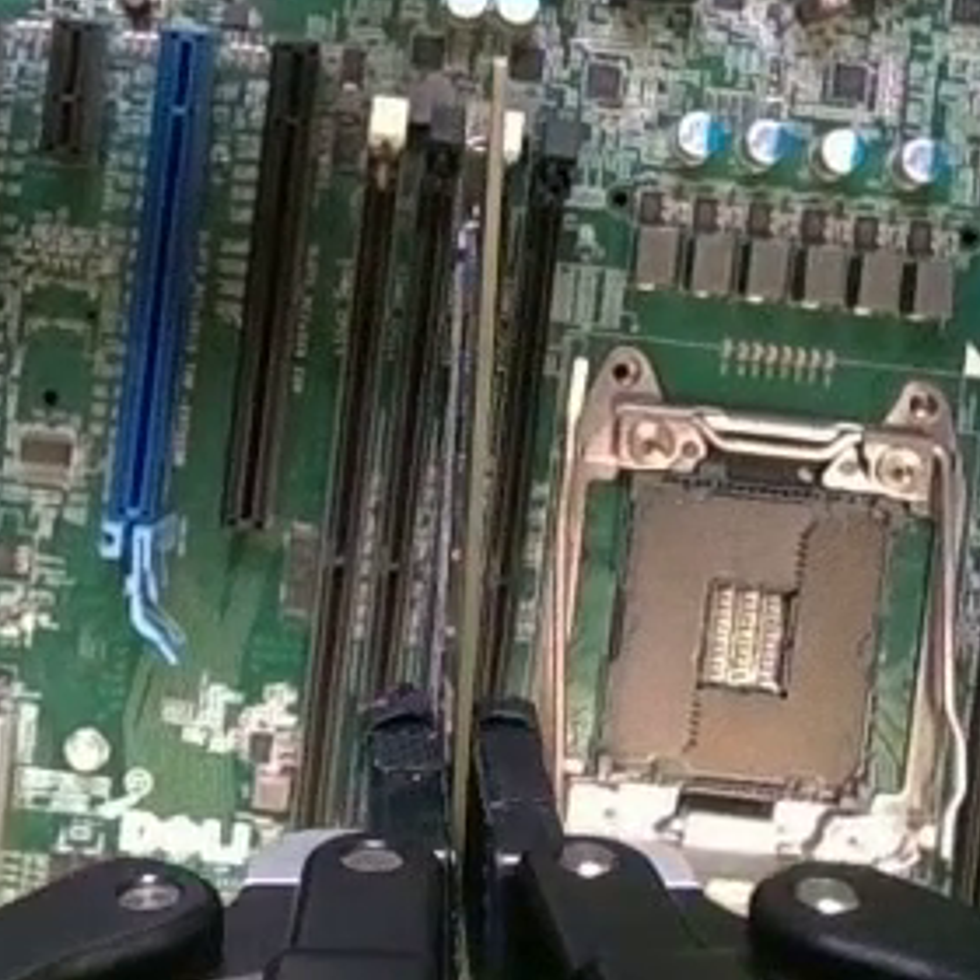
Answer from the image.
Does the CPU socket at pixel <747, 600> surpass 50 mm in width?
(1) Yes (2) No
(1) Yes
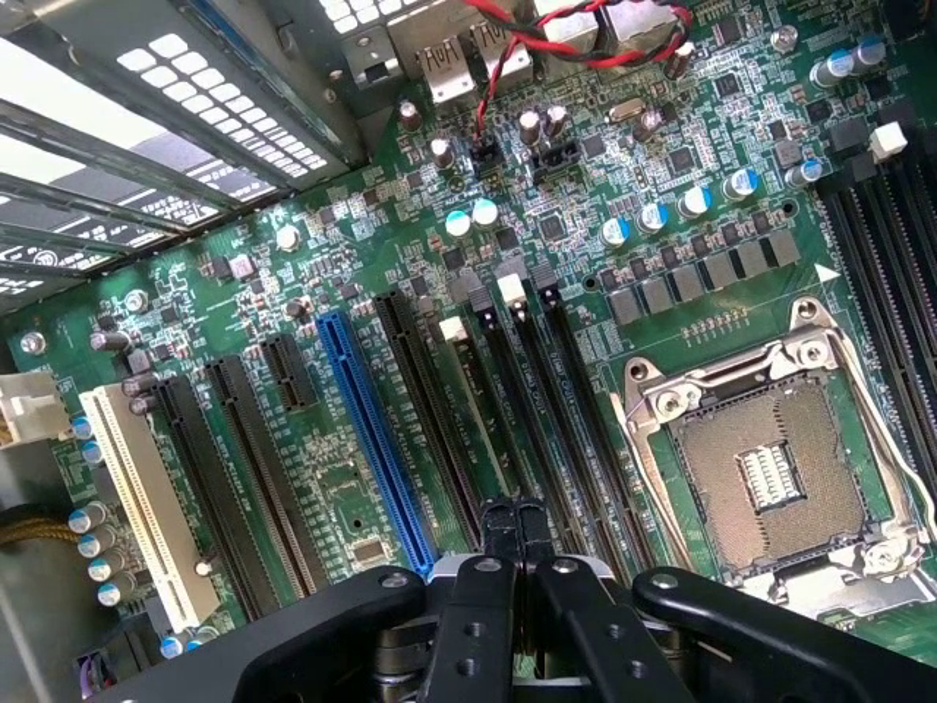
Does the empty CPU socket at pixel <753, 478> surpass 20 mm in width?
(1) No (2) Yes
(2) Yes
